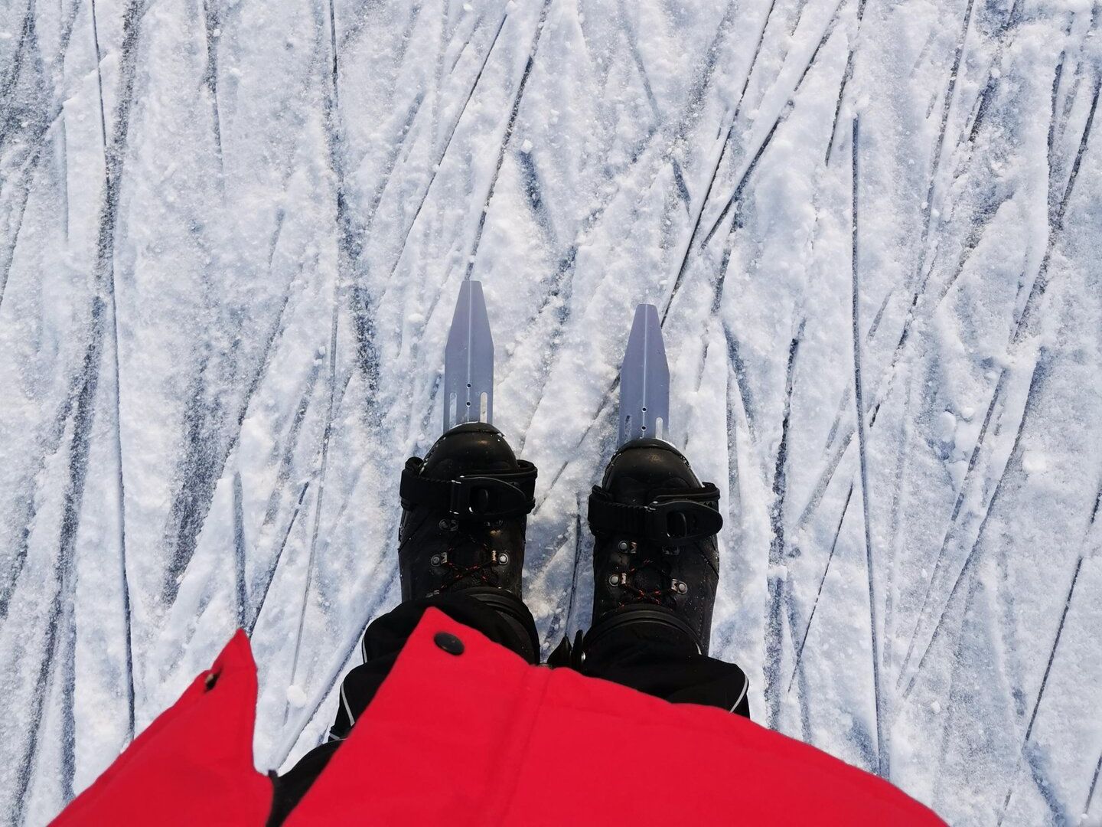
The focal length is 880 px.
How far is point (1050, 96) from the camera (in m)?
0.826
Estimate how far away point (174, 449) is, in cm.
84.3
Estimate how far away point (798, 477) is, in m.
0.833
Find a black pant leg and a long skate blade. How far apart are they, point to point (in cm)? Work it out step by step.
Black pant leg: at (666, 669), depth ≈ 66.4 cm
Long skate blade: at (468, 361), depth ≈ 82.0 cm
Offset in the image plane ≈ 29.1 cm
Depth offset = 82.0 - 66.4 = 15.6 cm
Straight-line distance = √(offset in the image plane² + depth offset²) = √(29.1² + 15.6²) = 33.0 cm
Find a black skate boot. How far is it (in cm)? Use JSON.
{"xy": [466, 519], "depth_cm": 78.7}
